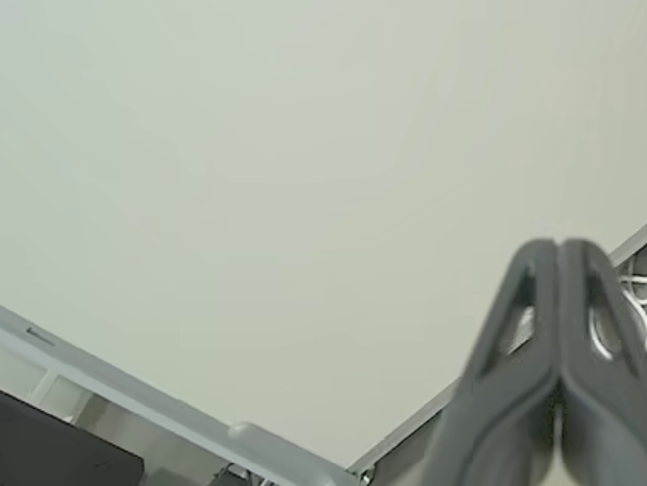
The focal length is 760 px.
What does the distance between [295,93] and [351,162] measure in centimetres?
8.9

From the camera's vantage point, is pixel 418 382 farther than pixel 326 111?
Yes

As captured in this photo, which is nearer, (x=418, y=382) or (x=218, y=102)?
(x=218, y=102)

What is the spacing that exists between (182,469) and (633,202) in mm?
1593

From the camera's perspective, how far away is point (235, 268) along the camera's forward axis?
90.2cm

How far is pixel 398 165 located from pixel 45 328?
468mm

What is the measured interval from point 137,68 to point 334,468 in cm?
58.8

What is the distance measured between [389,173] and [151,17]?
0.257 meters

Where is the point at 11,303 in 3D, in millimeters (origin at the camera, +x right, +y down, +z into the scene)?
(-334, 66, 981)

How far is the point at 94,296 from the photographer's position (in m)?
0.956

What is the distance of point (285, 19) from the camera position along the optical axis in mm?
724

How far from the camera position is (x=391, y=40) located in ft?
2.350

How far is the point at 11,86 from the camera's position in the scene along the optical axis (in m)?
0.816

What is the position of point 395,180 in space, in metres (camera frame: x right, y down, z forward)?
(0.074, -0.066, 0.804)

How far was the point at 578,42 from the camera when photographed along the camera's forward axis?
0.681 metres

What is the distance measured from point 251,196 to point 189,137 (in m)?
0.083

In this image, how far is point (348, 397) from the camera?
1.002m

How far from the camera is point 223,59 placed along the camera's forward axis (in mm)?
760

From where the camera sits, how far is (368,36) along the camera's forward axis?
719 millimetres

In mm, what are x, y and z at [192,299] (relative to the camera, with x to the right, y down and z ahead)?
(-140, 62, 939)
